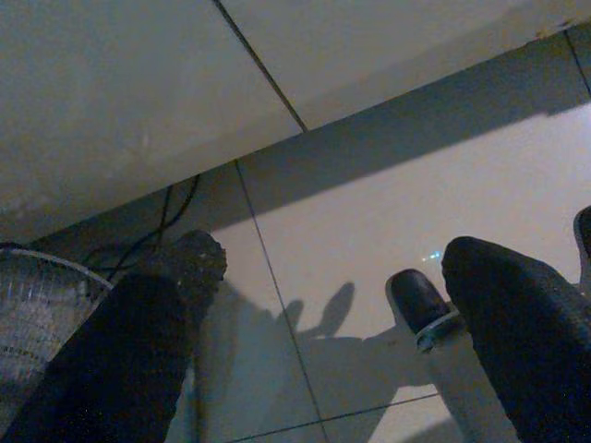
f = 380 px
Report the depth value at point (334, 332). 24.6 in.
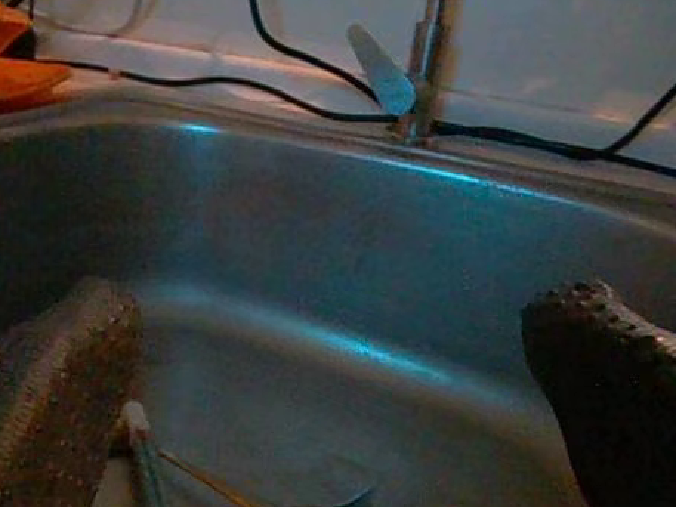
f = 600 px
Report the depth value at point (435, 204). 17.1 in.
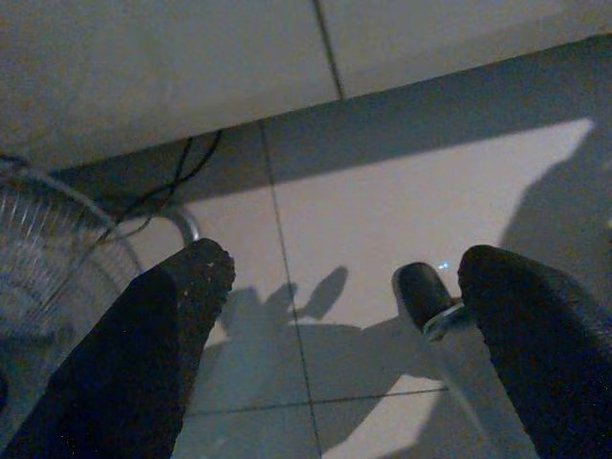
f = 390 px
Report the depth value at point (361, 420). 24.1 in.
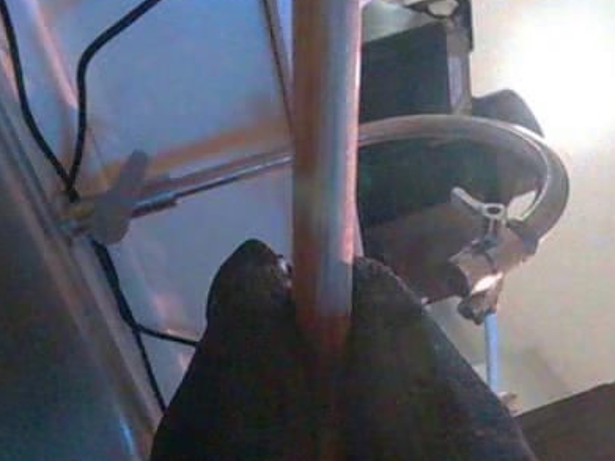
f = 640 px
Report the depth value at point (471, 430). 2.6 in.
